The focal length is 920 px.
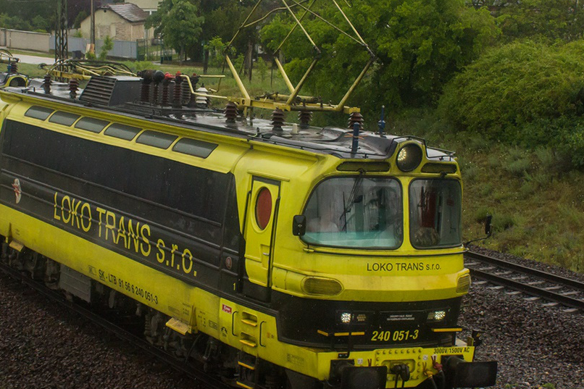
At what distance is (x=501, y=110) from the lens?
2560cm

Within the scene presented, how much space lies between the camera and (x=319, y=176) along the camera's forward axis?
345 inches

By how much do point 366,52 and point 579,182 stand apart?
28.1 feet

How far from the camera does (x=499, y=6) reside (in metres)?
32.4

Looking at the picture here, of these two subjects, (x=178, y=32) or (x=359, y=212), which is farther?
(x=178, y=32)

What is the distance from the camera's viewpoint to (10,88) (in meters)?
16.1

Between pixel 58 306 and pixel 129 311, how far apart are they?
165cm

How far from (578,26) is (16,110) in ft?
70.4

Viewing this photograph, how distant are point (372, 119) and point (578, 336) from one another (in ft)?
56.6

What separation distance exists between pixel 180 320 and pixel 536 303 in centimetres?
667

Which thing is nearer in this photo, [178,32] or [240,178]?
[240,178]

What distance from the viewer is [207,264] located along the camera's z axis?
32.6ft

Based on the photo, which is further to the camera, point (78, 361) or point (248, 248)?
point (78, 361)

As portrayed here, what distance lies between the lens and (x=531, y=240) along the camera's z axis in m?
20.4

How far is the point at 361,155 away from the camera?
901 cm

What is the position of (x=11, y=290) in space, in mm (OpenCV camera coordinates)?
(-4621, 1579, 14868)

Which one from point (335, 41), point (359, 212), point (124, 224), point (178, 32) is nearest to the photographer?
point (359, 212)

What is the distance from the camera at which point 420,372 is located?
9.28 m

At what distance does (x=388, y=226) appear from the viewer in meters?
9.16

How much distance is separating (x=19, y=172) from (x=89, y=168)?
2548 mm

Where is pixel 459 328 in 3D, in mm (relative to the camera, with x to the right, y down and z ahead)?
(1723, 1382, 9713)

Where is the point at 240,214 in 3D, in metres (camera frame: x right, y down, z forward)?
(-0.53, 0.21, 9.50)

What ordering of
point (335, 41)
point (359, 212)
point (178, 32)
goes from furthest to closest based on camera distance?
1. point (178, 32)
2. point (335, 41)
3. point (359, 212)
